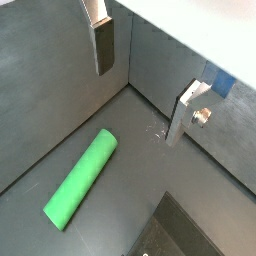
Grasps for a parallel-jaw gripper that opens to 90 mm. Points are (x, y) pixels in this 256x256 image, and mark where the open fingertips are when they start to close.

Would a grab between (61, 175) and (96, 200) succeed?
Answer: Yes

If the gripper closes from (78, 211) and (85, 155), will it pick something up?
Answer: No

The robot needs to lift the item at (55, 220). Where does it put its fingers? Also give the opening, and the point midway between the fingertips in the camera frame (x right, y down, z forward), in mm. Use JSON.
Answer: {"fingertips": [[73, 165], [98, 188]], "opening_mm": 62, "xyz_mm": [-74, 66, 292]}

